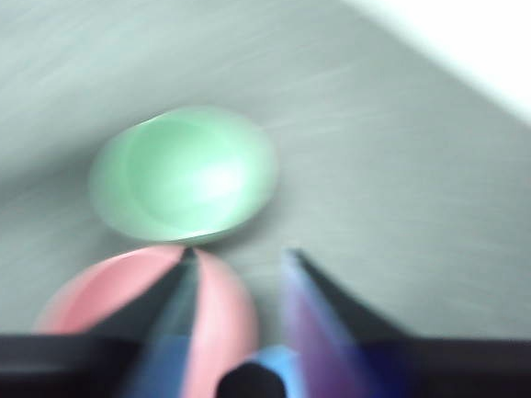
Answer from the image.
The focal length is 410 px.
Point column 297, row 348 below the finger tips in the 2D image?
Yes
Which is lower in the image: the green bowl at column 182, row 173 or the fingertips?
The fingertips
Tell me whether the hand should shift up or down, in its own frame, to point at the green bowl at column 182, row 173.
Down
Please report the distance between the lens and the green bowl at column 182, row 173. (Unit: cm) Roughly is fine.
45 centimetres
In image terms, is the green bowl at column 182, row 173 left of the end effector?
Yes
